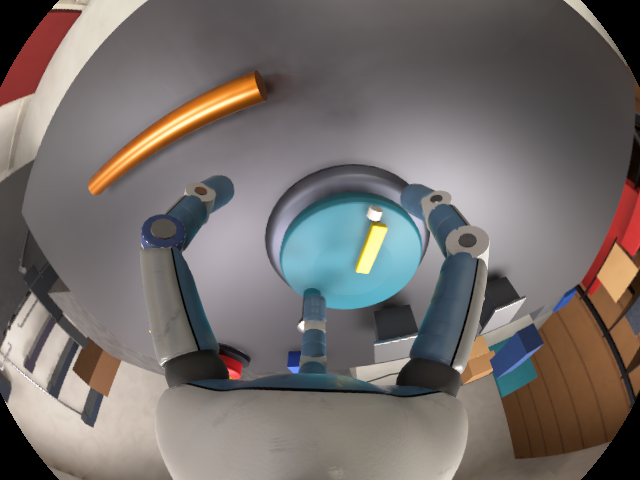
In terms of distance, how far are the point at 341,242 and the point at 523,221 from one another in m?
0.283

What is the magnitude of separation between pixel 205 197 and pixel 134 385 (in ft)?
17.890

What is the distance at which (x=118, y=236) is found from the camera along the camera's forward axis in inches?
9.11

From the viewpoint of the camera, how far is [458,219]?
0.248 ft

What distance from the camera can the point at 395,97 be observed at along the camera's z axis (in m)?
0.145

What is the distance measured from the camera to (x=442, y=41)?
0.106m

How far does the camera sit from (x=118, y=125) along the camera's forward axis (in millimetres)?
140

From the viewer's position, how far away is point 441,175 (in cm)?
18.6

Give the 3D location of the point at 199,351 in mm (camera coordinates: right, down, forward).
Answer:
(-32, 30, 45)

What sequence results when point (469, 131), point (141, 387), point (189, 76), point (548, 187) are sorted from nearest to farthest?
point (189, 76) → point (469, 131) → point (548, 187) → point (141, 387)

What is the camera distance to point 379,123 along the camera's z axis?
0.160m

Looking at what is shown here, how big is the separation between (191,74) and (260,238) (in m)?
0.188

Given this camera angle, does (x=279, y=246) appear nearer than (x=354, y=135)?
No

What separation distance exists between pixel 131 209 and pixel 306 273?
0.820ft

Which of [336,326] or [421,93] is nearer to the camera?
[421,93]

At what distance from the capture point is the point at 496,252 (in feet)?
0.808

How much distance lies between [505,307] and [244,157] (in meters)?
0.408

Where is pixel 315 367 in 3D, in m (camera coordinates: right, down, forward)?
(-0.003, 0.077, 0.114)

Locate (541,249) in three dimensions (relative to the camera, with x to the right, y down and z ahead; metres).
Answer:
(0.414, 0.018, 0.245)

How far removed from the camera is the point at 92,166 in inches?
6.34

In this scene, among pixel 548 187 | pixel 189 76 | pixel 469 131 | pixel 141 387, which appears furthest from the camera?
pixel 141 387

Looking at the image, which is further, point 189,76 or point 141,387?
point 141,387

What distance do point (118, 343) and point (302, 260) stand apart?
3.799 ft
